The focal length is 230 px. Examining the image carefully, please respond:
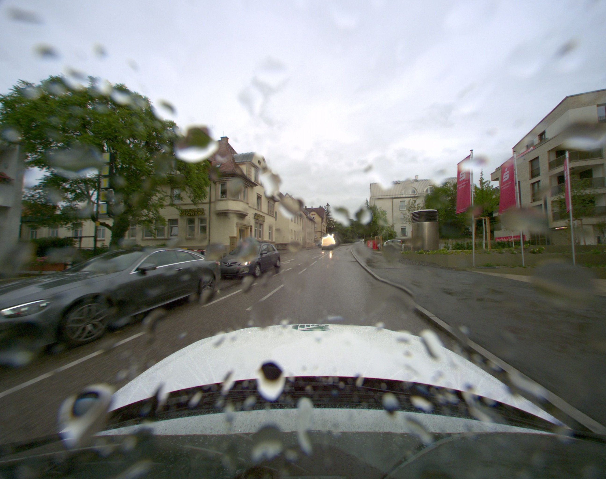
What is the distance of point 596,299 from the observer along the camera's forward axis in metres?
5.50

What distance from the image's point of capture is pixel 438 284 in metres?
7.25

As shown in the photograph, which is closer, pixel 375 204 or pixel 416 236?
pixel 416 236

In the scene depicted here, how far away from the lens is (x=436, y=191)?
141ft

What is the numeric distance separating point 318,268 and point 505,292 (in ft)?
25.5

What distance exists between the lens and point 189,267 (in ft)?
18.7

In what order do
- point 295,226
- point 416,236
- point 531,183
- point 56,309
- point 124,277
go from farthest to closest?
1. point 295,226
2. point 531,183
3. point 416,236
4. point 124,277
5. point 56,309

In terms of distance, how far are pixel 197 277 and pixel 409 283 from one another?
645 centimetres

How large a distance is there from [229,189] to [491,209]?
20.7 m

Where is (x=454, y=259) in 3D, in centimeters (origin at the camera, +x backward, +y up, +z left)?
(-1219, -112, -792)

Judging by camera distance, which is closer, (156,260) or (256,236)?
(156,260)

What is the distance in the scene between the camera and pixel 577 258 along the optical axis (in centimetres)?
1224

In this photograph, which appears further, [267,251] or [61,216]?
[61,216]

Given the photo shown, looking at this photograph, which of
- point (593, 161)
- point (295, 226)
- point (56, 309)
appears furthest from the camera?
point (295, 226)

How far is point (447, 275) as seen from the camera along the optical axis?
30.2 feet

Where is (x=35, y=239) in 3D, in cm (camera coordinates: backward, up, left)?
(-1683, -9, 2018)

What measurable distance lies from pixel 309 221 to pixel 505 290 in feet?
165

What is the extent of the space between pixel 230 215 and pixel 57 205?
40.4ft

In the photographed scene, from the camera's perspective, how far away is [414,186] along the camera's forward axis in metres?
49.5

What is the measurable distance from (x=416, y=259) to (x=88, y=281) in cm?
1616

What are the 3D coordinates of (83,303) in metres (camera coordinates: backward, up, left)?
(-3.43, -0.97, 3.38)

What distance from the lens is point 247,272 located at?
9061 millimetres

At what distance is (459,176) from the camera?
13069mm
